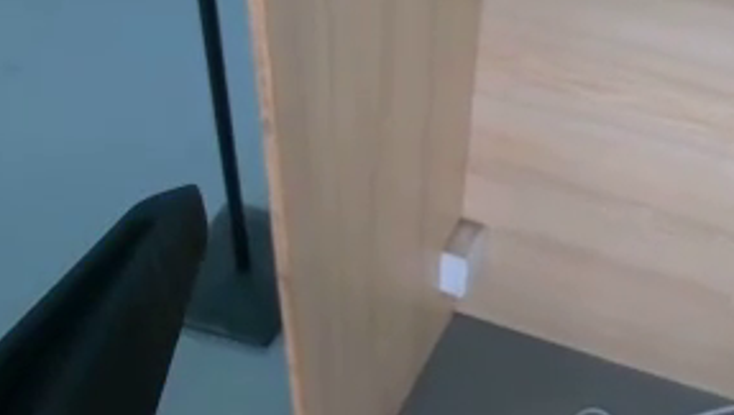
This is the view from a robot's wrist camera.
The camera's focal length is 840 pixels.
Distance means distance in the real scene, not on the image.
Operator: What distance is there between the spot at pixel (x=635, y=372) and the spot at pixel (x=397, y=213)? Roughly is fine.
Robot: ~2 feet.
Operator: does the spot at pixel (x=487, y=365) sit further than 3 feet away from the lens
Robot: Yes.
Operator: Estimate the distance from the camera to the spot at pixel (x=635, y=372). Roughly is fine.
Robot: ~4 feet.
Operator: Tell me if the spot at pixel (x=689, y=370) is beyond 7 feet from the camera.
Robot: No.
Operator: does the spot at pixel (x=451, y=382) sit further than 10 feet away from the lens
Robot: No.
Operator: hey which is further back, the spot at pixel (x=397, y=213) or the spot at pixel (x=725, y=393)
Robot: The spot at pixel (x=725, y=393).
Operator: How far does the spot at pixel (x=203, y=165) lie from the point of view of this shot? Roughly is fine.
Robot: ~6 feet.
